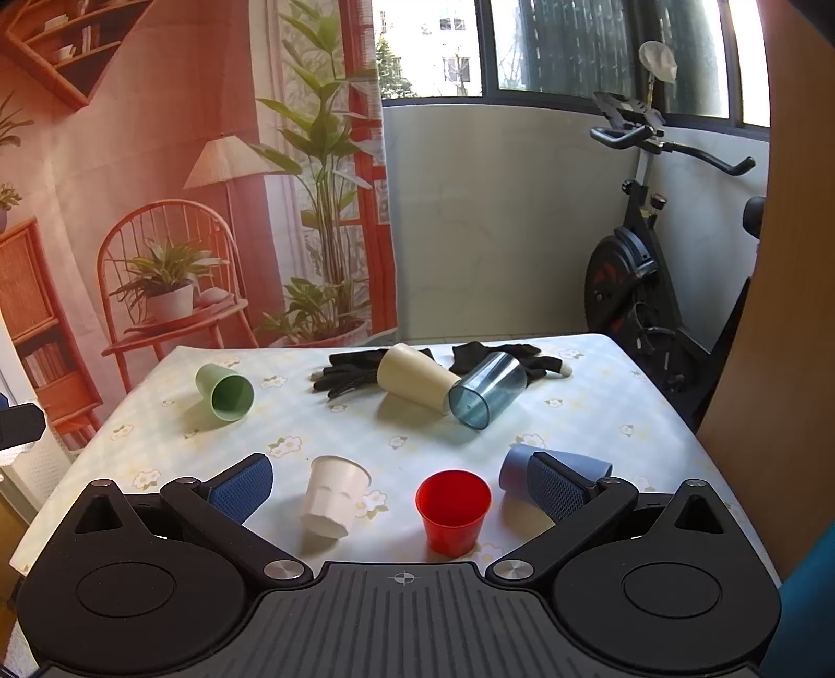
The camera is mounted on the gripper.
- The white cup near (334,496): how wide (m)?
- 0.053 m
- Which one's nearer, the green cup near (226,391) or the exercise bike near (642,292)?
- the green cup
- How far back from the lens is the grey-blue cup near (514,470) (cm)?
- 36.3 cm
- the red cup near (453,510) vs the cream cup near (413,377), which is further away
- the cream cup
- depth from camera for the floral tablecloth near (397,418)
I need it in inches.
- 20.4 in
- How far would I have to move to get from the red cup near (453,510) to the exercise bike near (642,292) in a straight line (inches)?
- 40.3 in
